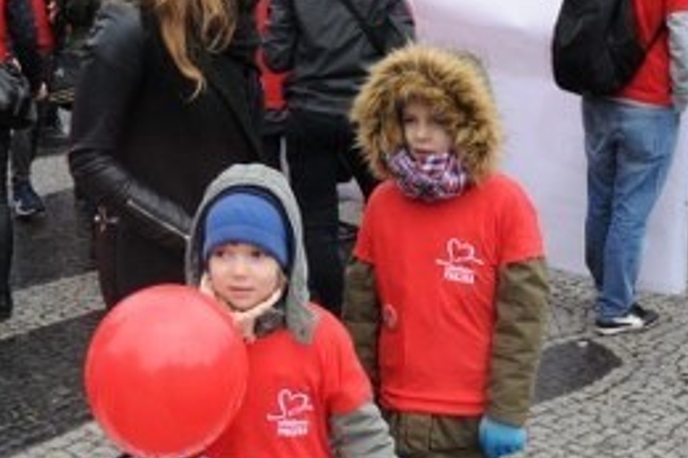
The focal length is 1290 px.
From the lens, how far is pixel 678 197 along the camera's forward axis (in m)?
6.01

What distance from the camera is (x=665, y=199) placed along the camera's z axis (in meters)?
6.05

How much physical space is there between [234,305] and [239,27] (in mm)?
797

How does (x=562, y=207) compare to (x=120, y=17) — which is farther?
(x=562, y=207)

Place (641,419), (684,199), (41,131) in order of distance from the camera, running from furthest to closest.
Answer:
(41,131)
(684,199)
(641,419)

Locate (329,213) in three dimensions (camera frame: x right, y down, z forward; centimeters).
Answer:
(-6, -7, 548)

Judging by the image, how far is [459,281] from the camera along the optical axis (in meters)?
3.07

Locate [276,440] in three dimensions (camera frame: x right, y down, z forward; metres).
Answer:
(-0.14, 0.44, 2.69)

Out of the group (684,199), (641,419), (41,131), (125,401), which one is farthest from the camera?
(41,131)

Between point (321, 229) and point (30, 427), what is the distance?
1.49m

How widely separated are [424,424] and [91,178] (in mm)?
976

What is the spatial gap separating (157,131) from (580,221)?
377 centimetres

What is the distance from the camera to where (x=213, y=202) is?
8.64 feet

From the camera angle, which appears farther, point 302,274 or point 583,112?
point 583,112

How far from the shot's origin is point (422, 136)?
3039 millimetres

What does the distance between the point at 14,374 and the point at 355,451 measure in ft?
9.91

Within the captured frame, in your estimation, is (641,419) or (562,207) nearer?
(641,419)

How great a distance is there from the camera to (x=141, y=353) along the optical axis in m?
2.31

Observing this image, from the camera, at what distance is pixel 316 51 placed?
5212 millimetres

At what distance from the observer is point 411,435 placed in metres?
3.06

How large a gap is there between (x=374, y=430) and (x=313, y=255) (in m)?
2.79

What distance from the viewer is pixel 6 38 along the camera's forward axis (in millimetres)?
6264

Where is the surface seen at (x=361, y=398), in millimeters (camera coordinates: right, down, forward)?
(35, 358, 2719)
